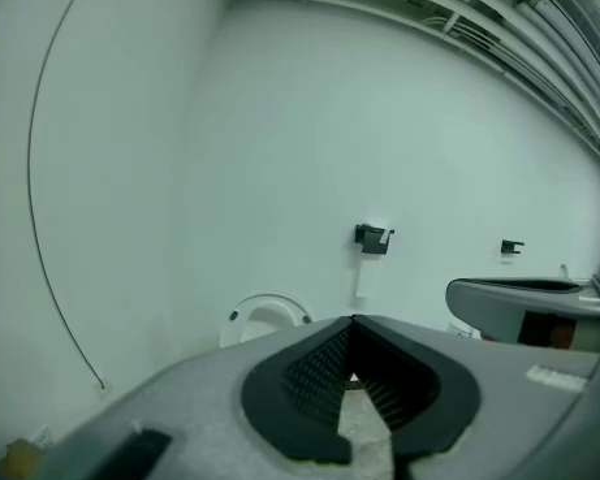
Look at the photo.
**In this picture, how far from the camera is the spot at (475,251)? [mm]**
Depth: 953 millimeters.

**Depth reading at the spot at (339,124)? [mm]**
Approximately 898 millimeters.

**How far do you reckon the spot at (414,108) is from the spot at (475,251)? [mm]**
The distance is about 993 millimeters.

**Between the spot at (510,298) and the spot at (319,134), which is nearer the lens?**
The spot at (510,298).

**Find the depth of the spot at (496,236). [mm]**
Maybe 929 millimeters.

